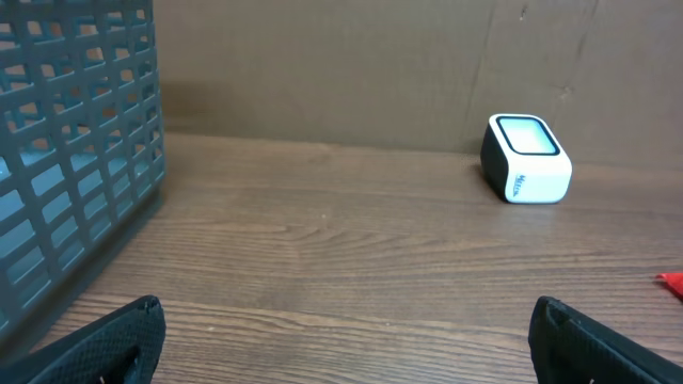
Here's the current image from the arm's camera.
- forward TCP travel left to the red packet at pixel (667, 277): 20 cm.
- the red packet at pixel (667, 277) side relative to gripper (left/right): Right.
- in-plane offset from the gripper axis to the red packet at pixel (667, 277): Right: 32 cm, then down: 15 cm.
